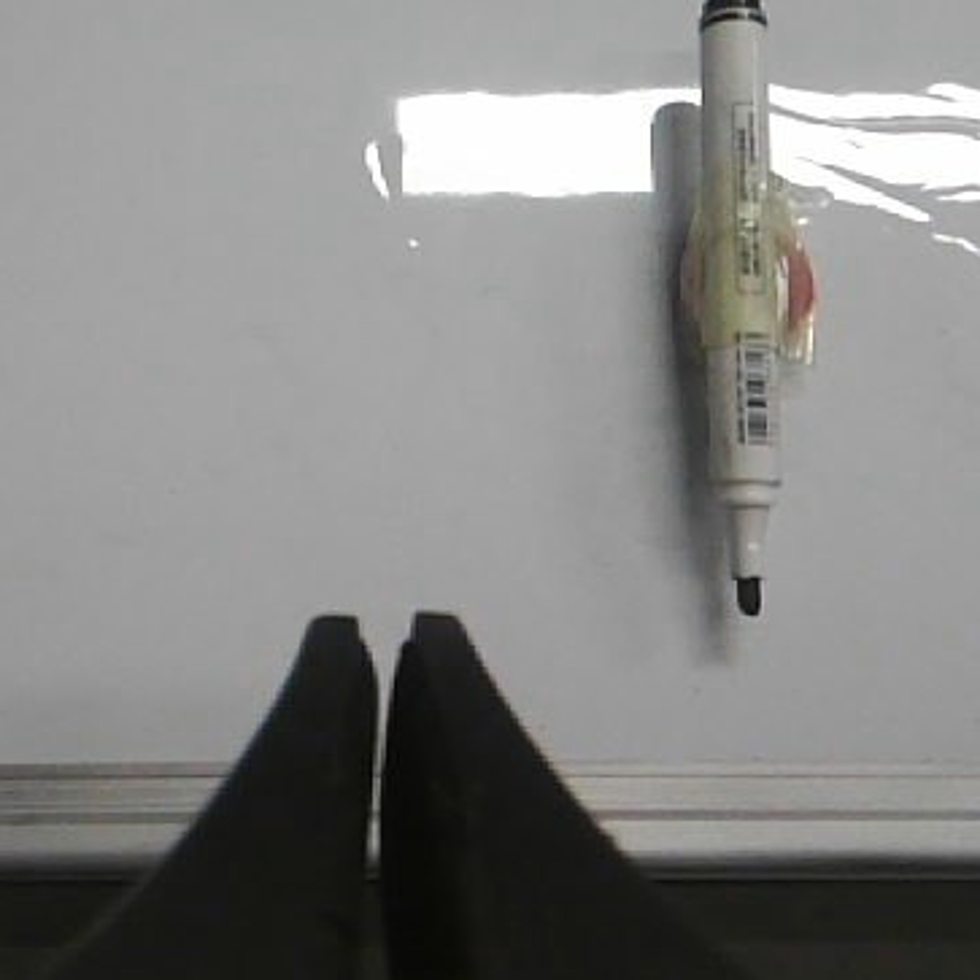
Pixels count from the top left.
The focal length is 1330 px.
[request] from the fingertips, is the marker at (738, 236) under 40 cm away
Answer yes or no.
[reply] yes
